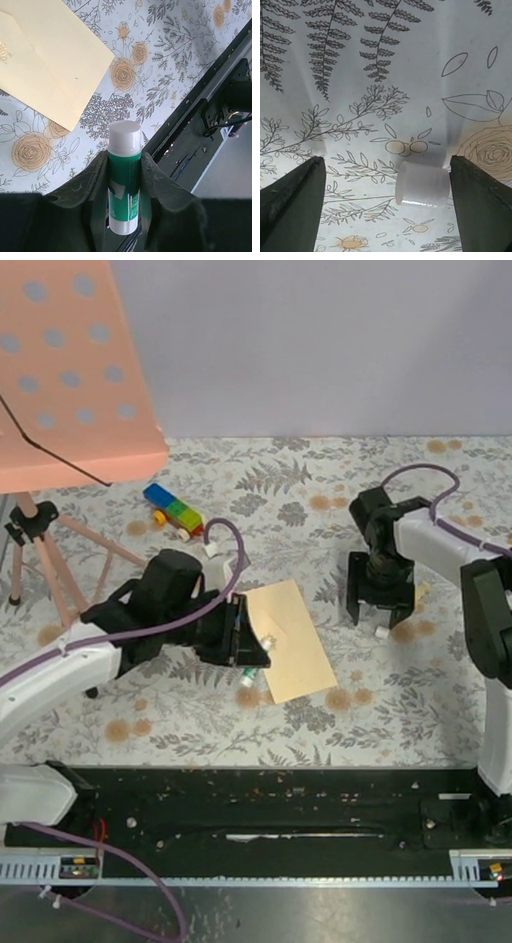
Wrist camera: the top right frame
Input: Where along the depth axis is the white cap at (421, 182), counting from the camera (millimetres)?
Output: approx. 155 millimetres
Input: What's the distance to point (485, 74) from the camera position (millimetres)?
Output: approx. 124 millimetres
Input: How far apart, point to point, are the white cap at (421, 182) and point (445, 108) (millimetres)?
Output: approx. 39 millimetres
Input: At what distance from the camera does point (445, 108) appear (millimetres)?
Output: approx. 136 millimetres
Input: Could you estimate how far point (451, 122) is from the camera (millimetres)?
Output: approx. 142 millimetres
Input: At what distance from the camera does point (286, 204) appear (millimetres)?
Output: approx. 94 millimetres
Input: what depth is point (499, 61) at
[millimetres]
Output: approx. 120 millimetres
